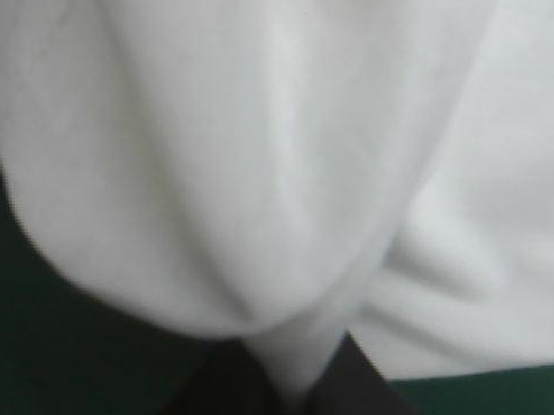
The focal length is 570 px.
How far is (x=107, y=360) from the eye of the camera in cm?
12.9

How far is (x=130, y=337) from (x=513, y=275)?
0.083 meters

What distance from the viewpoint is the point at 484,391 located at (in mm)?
141

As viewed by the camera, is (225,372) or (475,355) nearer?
(225,372)

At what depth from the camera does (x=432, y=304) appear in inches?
4.78

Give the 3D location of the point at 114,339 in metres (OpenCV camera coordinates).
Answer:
(-0.035, 0.029, 0.126)

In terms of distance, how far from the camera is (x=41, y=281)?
0.381 ft

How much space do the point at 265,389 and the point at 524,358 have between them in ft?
0.234

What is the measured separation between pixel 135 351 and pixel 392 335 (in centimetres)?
5.7

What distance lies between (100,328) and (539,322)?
95 millimetres

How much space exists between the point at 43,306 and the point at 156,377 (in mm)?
31

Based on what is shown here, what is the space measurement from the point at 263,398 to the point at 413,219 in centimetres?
4.9

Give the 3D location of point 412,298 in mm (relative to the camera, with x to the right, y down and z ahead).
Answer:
(29, 19, 121)

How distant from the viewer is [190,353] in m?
0.129

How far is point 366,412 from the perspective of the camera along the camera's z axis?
0.075m

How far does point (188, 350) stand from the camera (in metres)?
0.129

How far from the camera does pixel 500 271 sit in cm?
12.0

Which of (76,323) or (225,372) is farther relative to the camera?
(76,323)

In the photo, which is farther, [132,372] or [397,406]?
[132,372]

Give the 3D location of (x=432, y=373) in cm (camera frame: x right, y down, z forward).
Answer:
(3.5, 3.8, 13.0)

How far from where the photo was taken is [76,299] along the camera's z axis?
0.119m
